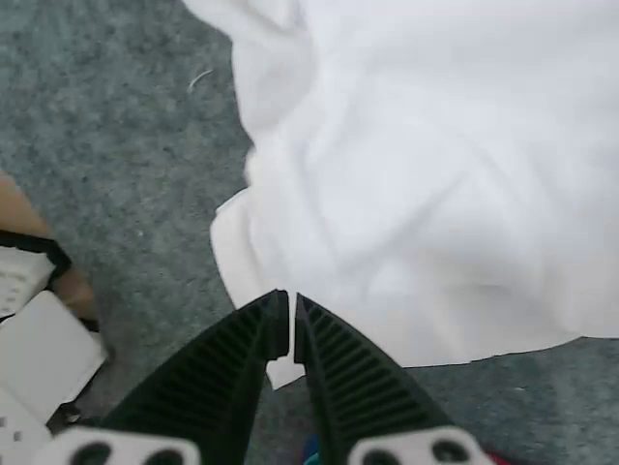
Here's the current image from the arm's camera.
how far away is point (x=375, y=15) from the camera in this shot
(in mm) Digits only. 152
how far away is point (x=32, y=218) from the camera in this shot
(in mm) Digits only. 216
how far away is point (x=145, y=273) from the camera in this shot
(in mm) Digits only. 221
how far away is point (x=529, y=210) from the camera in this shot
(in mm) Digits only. 181
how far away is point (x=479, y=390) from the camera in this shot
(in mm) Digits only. 232
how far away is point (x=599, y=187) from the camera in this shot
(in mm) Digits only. 173
